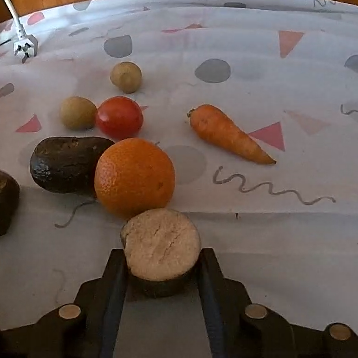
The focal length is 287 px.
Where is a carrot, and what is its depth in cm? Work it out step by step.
Pixel: (228, 134)
Endpoints: (193, 108), (253, 162)
Size in pixels = sqrt((253 - 193)^2 + (162 - 108)^2) = 81 px
Real size ≈ 4.9 cm
Depth = focal length * real size / size in pixels = 287 * 4.9 / 81 = 17.4 cm
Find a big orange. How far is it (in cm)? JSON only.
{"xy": [134, 176], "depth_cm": 12.5}
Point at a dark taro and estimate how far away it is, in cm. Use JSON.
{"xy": [68, 164], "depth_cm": 14.5}
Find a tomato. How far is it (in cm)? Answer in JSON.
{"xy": [119, 120], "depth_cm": 17.4}
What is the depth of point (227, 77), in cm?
21.8
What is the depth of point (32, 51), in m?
0.33
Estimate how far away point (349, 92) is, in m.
0.19
